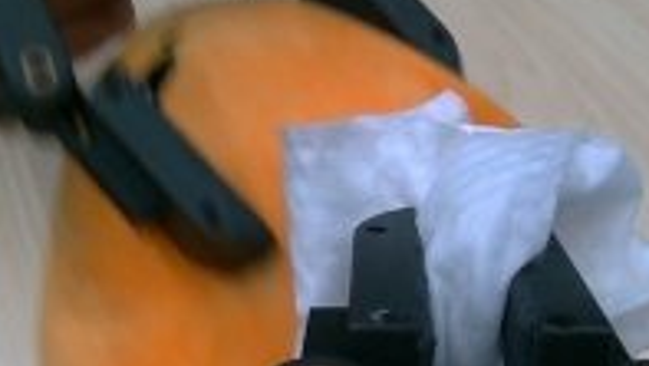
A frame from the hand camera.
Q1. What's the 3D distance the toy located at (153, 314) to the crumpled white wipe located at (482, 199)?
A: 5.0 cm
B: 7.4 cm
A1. A

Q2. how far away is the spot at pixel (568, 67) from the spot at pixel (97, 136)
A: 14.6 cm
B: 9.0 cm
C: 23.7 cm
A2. C

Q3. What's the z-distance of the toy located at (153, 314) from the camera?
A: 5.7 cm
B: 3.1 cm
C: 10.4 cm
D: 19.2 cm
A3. C

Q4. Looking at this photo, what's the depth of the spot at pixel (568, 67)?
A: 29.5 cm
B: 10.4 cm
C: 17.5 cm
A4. A

